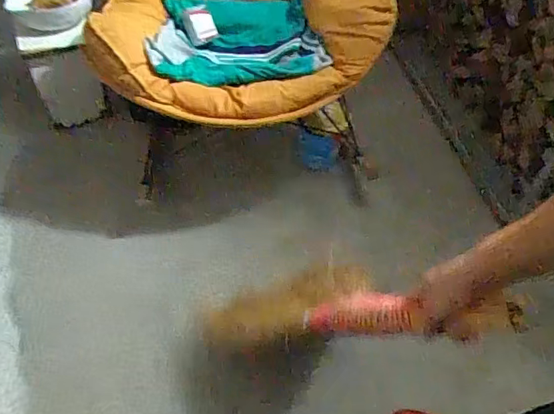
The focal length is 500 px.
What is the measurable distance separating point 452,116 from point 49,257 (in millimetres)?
1236

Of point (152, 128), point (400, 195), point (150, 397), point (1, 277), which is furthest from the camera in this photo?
point (400, 195)

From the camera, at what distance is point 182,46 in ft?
4.342

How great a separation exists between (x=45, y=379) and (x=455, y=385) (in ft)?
3.087

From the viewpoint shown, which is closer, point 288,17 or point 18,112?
point 288,17

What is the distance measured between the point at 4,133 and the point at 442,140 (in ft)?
4.648

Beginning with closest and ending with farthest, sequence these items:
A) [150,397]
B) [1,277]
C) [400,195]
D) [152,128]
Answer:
[150,397] → [1,277] → [152,128] → [400,195]

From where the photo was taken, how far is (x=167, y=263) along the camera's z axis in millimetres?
1380

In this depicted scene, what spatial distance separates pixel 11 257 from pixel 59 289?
165 millimetres

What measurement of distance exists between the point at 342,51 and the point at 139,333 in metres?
0.877

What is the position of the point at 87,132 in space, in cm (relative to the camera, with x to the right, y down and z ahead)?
(-57.8, -23.0, 155.5)

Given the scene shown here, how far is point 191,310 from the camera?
1316 mm

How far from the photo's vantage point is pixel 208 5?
1.403 m

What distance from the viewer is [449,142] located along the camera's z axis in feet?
5.219

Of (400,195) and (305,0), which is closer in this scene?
(305,0)

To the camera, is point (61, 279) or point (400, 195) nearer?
point (61, 279)

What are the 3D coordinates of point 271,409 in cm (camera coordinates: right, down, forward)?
(-1.2, 45.7, 115.2)

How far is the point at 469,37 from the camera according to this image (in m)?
1.522

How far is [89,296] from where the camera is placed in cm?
133.4

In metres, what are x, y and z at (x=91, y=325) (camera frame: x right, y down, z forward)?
(-0.467, 0.298, 1.298)

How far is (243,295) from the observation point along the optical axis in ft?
4.544

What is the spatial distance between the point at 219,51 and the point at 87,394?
3.032 ft

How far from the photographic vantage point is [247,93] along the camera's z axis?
124.0cm
